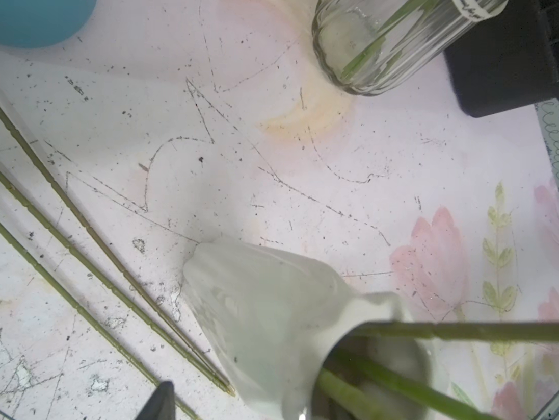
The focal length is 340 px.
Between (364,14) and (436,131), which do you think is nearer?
(364,14)

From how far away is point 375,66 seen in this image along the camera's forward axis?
28.3cm

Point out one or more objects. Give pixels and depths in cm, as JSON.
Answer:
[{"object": "mat", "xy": [193, 131], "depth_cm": 26.1}]

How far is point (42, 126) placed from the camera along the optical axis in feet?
0.70

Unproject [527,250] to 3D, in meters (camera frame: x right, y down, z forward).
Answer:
(0.300, 0.046, 0.447)

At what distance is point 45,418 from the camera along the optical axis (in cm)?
20.5

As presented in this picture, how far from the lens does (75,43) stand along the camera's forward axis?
0.23 metres

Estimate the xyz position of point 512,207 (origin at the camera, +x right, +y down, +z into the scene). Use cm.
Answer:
(27.9, -0.3, 43.9)

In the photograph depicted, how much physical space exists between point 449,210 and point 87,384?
36.9cm

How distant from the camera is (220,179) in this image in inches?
10.59

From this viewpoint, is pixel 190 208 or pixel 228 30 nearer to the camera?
pixel 190 208

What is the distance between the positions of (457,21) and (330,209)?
0.16 m

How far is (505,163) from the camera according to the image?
1.441 feet

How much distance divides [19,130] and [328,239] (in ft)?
0.81

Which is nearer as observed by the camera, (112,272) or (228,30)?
(112,272)

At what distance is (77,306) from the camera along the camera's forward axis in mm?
211

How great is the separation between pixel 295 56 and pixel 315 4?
5.8 cm

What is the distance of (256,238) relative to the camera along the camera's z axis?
28.0 cm
